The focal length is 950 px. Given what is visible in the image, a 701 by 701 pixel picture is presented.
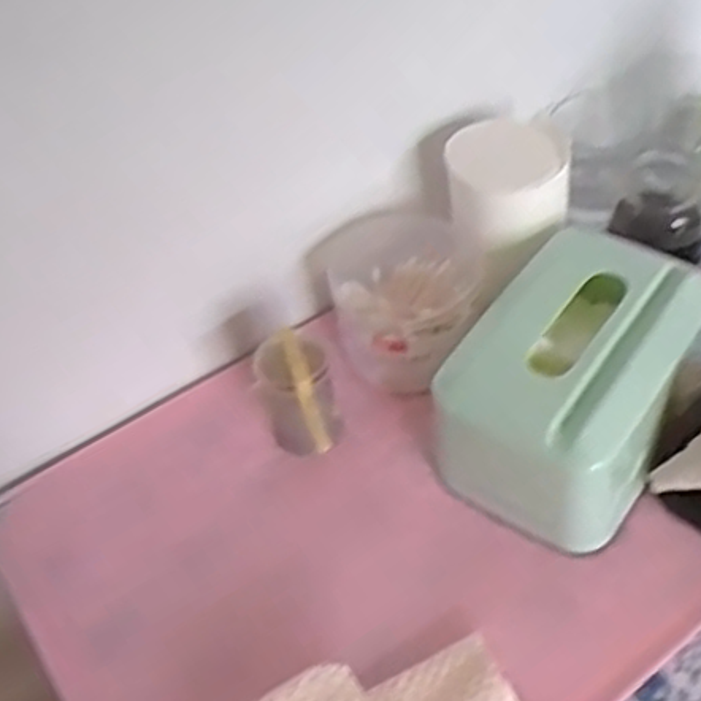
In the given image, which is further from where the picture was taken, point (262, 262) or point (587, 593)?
point (262, 262)

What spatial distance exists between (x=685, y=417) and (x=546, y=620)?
0.15 m

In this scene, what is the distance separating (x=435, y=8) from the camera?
60.2cm

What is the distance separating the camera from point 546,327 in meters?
0.57

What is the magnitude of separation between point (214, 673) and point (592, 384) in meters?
0.27

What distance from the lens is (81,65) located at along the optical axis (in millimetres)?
454

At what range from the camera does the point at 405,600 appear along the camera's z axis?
0.57 metres

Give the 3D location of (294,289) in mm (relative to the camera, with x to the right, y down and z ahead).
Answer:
(-40, -45, 700)

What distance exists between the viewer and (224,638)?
57.1cm

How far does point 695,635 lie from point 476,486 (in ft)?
0.48

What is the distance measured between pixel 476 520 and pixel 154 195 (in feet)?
0.94

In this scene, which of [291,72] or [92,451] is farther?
[92,451]

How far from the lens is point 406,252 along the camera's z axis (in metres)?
0.71

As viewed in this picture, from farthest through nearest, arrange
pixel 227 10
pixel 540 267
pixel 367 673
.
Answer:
pixel 540 267, pixel 367 673, pixel 227 10

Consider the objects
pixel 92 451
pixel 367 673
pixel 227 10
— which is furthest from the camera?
pixel 92 451

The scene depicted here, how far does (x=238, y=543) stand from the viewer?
0.60 metres

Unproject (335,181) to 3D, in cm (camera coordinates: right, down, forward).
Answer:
(-1.1, -12.3, 68.7)

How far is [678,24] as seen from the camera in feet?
2.48

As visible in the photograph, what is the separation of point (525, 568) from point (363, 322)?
7.94 inches

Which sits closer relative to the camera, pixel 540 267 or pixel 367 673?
pixel 367 673

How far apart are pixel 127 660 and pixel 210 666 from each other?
1.86 inches

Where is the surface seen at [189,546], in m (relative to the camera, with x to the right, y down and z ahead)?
(-0.096, 0.117, 0.604)

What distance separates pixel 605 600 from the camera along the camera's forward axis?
0.55 m
